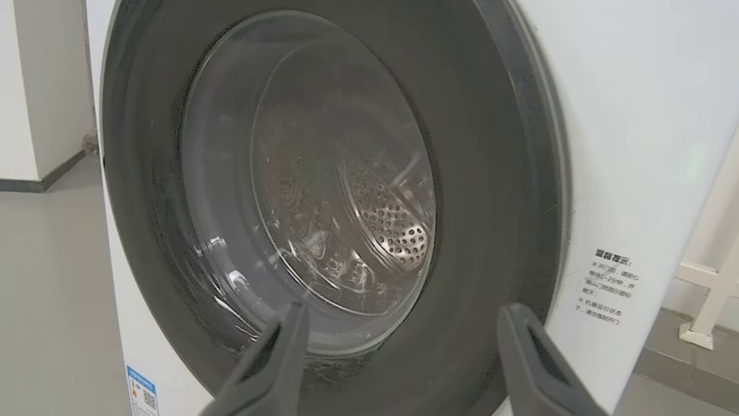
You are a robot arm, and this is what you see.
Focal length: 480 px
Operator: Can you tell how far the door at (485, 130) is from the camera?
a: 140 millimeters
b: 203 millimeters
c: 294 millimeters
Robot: c
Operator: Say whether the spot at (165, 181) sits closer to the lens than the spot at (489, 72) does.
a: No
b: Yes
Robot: a
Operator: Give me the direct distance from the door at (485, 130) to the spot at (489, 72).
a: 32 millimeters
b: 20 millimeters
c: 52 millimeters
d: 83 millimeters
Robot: a
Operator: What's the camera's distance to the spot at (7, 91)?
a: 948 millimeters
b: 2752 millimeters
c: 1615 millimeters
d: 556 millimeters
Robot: c
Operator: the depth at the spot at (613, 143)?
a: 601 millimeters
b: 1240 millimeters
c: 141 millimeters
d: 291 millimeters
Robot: d
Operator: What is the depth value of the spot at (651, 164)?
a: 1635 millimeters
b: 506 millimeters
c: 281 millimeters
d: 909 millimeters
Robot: c
